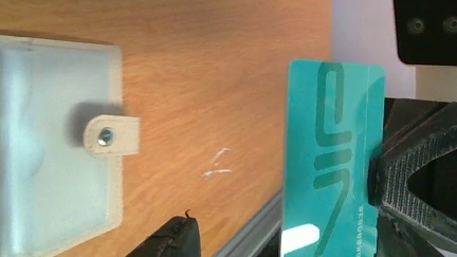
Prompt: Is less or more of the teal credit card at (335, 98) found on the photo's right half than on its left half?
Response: More.

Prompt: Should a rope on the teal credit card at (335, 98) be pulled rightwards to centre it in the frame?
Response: No.

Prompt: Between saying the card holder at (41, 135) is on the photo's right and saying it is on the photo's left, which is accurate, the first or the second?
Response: The second.

